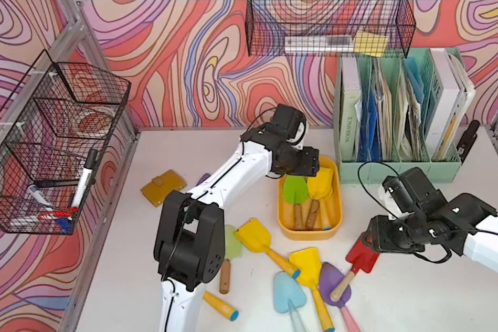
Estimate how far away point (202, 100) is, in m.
1.189
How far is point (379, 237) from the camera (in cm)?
70.0
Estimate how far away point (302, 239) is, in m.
0.973
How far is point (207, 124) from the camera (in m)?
1.244
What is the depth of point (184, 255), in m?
0.570
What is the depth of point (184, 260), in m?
0.570
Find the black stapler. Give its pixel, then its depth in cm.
(469, 137), 117.1 cm
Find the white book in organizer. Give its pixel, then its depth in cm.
(452, 107), 98.5 cm
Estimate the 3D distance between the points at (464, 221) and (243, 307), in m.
0.543
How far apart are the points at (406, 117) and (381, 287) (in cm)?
42.4
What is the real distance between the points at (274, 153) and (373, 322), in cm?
44.9
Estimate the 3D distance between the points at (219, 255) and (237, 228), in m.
0.404
